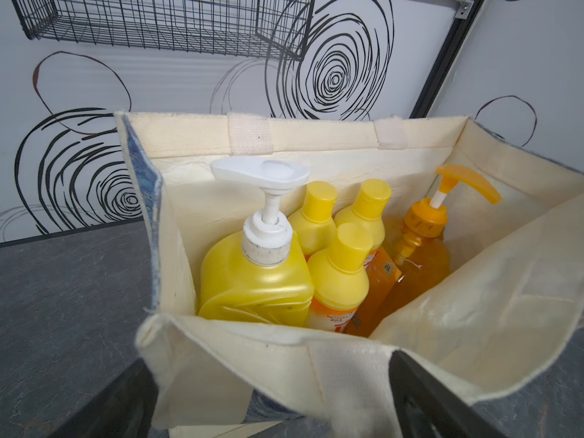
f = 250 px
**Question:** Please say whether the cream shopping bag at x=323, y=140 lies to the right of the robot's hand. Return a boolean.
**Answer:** true

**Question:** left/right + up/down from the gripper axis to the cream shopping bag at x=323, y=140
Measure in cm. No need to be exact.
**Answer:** right: 5 and up: 5

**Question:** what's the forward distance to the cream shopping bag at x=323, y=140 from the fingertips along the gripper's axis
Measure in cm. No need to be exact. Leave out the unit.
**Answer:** 19

